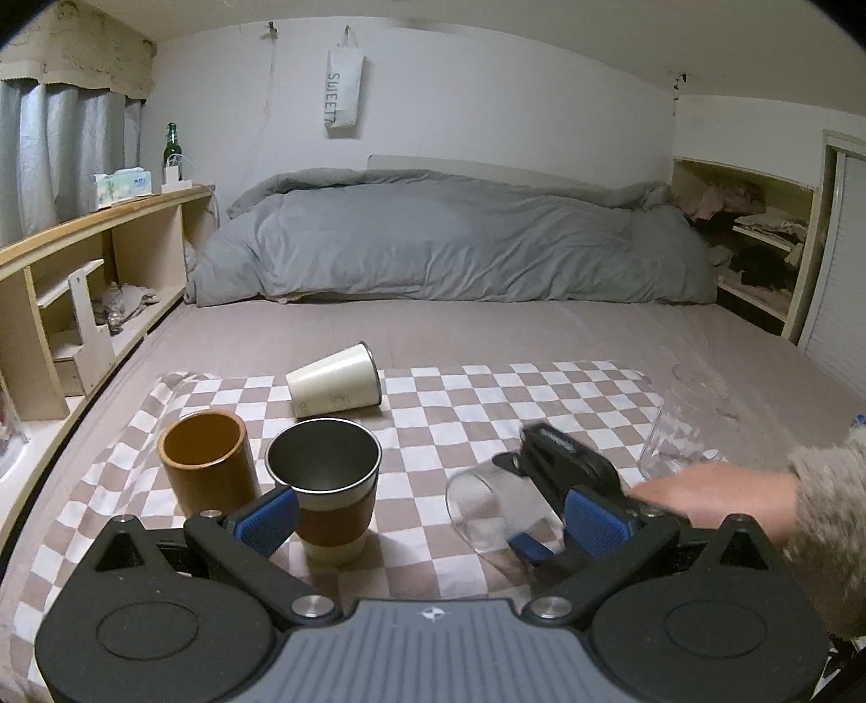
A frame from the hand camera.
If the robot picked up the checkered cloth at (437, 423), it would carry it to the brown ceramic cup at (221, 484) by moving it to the left in the frame.
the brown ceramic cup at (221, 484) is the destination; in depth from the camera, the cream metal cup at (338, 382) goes closer
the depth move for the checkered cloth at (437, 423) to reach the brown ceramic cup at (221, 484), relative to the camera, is closer
